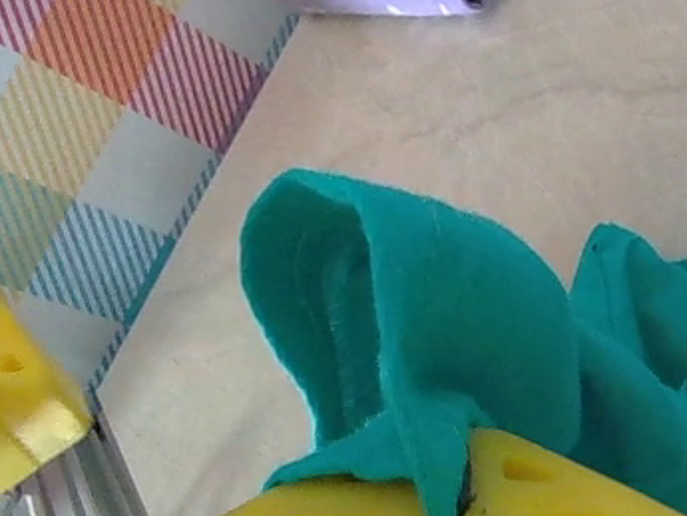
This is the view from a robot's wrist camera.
From the camera's point of view, is the spot at (144, 148) or the spot at (457, 72) farther away? spot at (144, 148)
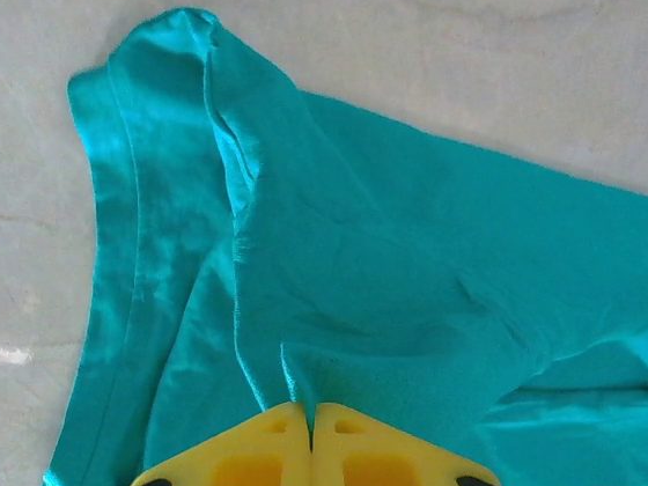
From the camera's point of view, is the spot at (102, 409) or the spot at (458, 471) farther away? spot at (102, 409)
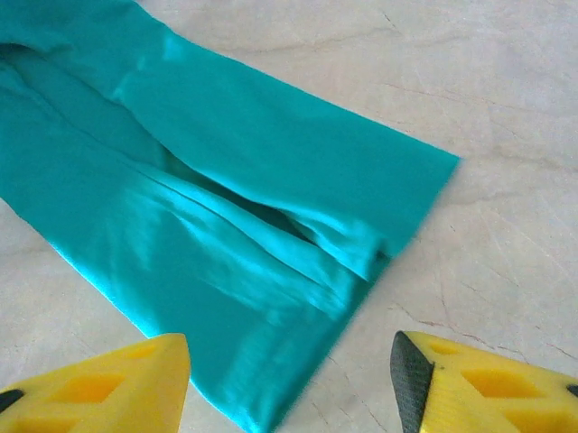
From the camera's point of view, is the spot at (65, 396) or the spot at (506, 278) farther away? spot at (506, 278)
